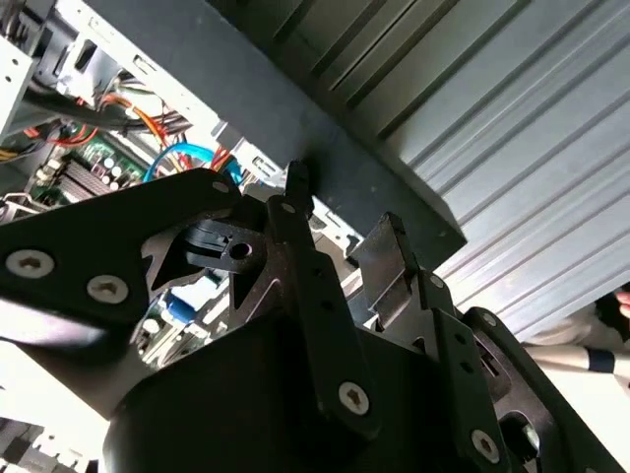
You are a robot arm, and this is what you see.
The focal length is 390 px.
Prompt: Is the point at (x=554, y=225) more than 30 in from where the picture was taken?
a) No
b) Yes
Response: a)

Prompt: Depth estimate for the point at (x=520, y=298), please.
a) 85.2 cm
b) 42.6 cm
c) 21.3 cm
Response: b)

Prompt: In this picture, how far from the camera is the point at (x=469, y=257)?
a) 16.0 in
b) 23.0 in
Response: a)

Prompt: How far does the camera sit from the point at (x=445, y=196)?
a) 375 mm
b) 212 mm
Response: a)

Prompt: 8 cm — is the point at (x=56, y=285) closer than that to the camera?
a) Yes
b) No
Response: a)

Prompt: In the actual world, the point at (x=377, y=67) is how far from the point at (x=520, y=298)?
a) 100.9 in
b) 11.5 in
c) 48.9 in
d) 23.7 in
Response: b)

